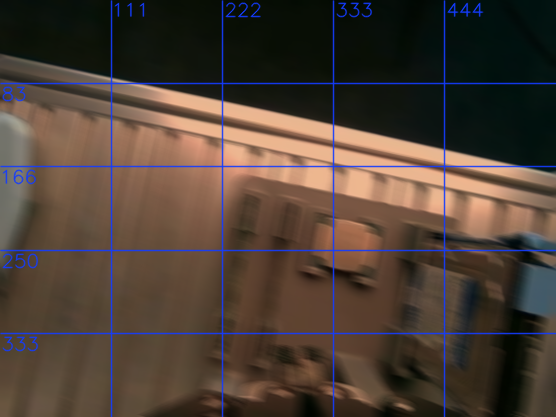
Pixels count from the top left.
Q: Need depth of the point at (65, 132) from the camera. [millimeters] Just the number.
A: 366
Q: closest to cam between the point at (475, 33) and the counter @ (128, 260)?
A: counter @ (128, 260)
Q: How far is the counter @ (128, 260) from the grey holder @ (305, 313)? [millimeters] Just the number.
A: 168
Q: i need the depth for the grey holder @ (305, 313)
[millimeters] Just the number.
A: 360
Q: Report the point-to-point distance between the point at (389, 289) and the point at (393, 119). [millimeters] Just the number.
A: 976
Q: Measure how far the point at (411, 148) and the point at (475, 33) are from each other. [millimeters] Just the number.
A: 1154
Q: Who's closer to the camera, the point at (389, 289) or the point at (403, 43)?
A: point at (389, 289)
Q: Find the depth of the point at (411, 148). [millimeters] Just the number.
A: 376
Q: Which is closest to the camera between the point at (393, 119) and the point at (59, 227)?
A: point at (59, 227)
